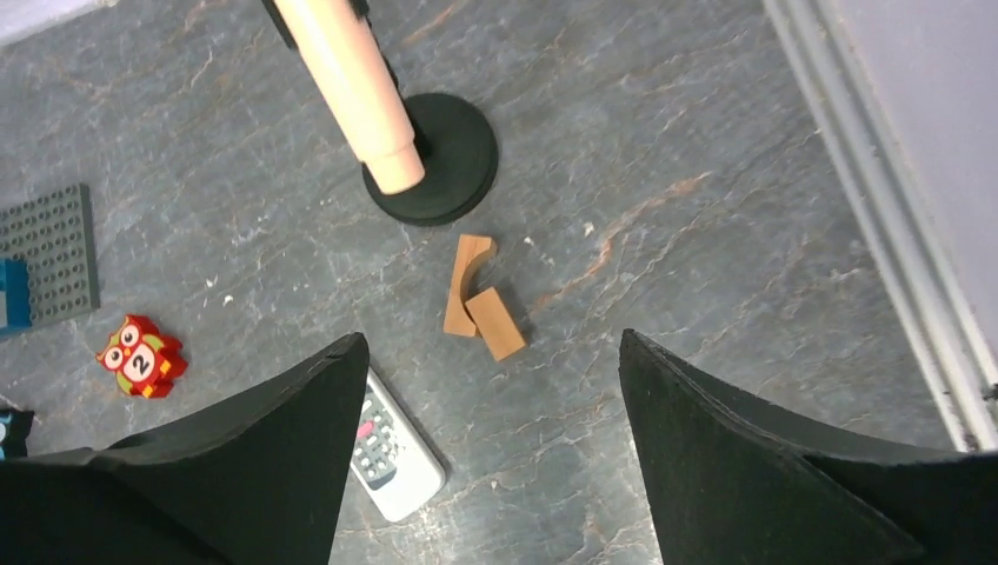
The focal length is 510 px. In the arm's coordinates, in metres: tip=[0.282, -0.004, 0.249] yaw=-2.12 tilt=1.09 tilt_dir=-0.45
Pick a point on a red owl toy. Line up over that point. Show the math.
Red owl toy: at (140, 356)
Spot straight below the gripper: (558, 368)
Offset right in the image: about -0.351 m
Offset up in the image: about 0.015 m
Image right, in the arm's axes = (cos(yaw), sin(yaw)) = (cos(-2.12), sin(-2.12)) = (-0.522, -0.853)
Image up, in the arm's axes = (-sin(yaw), cos(yaw)) = (0.853, -0.522)
Move = offset right * image right + offset up * image up = -0.351 * (-0.522, -0.853) + 0.015 * (0.853, -0.522) = (0.196, 0.292) m
Goal = tip + move = (0.282, -0.004) + (0.196, 0.292) = (0.478, 0.288) m
Distance to move = sqrt(0.196^2 + 0.292^2) = 0.352 m
Lined up before the move (within 0.02 m)? 0.352 >= 0.02, so no
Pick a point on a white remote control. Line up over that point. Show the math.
White remote control: at (397, 467)
Spot straight below the gripper: (558, 368)
Offset right in the image: about -0.119 m
Offset up in the image: about -0.072 m
Image right, in the arm's axes = (cos(yaw), sin(yaw)) = (cos(-2.12), sin(-2.12)) = (-0.522, -0.853)
Image up, in the arm's axes = (-sin(yaw), cos(yaw)) = (0.853, -0.522)
Move = offset right * image right + offset up * image up = -0.119 * (-0.522, -0.853) + (-0.072) * (0.853, -0.522) = (0.001, 0.139) m
Goal = tip + move = (0.282, -0.004) + (0.001, 0.139) = (0.283, 0.135) m
Distance to move = sqrt(0.001^2 + 0.139^2) = 0.139 m
Lined up before the move (within 0.02 m)? 0.139 >= 0.02, so no
